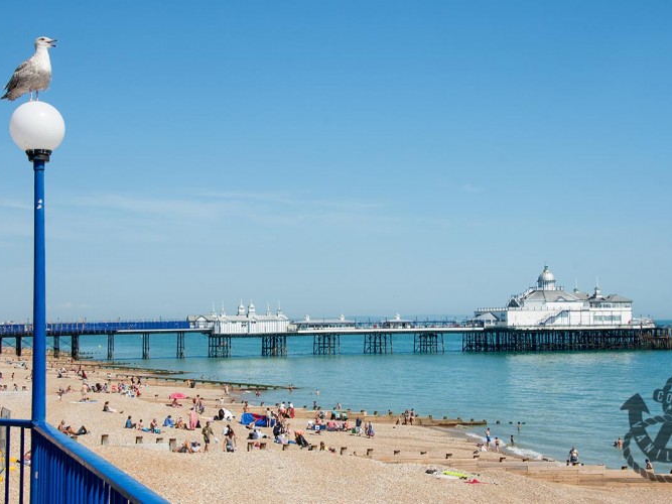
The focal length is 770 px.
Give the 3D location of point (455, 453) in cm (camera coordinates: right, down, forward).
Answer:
(401, 673, 2585)

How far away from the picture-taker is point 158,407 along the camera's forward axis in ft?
114

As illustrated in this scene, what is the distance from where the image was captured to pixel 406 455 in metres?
24.2

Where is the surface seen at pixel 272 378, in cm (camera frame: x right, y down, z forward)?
(-491, 980, 6011)

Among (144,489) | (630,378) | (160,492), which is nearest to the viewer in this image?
(144,489)

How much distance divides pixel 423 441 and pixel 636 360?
53216mm

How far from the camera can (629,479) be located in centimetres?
2151

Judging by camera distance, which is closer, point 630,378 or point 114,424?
point 114,424

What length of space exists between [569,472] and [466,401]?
945 inches

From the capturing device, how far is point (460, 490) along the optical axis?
1818 centimetres

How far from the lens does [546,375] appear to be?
61.1 metres

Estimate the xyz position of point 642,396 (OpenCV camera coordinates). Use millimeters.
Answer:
(18930, 8937, 47502)

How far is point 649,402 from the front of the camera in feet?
149

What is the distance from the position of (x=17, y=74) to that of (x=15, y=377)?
151 feet

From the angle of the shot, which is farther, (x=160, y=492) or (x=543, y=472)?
(x=543, y=472)

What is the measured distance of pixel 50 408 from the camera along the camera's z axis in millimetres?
30749

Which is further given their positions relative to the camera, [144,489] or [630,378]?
[630,378]

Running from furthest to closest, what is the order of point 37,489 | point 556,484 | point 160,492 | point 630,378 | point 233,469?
point 630,378 > point 556,484 > point 233,469 > point 160,492 > point 37,489

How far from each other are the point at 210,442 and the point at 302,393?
25.5m

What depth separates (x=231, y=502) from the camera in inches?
578

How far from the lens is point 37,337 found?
17.1 ft

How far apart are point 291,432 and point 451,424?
9.95m

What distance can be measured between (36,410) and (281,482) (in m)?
12.3
